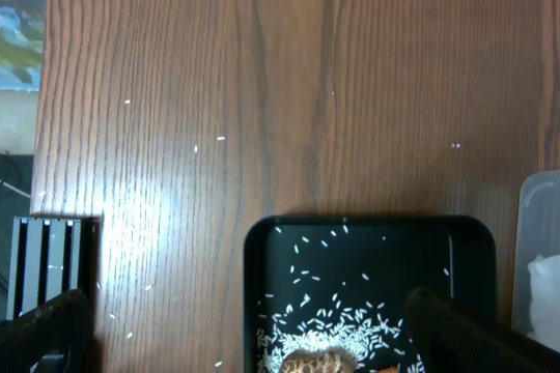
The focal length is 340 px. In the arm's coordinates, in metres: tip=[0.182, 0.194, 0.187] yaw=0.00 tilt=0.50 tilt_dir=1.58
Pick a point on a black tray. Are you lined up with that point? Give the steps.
Black tray: pixel (430, 252)
Where the gripper would land: (247, 241)
Gap right in the image ≈ 0.156 m
Gap up in the image ≈ -0.011 m
Image right, in the arm's axes = (cos(yaw), sin(yaw)) = (cos(0.00), sin(0.00)) = (1.000, 0.000)
Image up, in the arm's axes = (-sin(yaw), cos(yaw)) = (0.000, 1.000)
Move = gap right × image right + gap up × image up = 0.156 × (1.000, 0.000) + (-0.011) × (0.000, 1.000) = (0.156, -0.011) m
Goal = tip + move = (0.182, 0.194) + (0.156, -0.011) = (0.338, 0.183) m
Distance to move = √(0.156² + (-0.011)²) = 0.156 m
Lined up (within 0.02 m)? 0.156 ≥ 0.02, so no
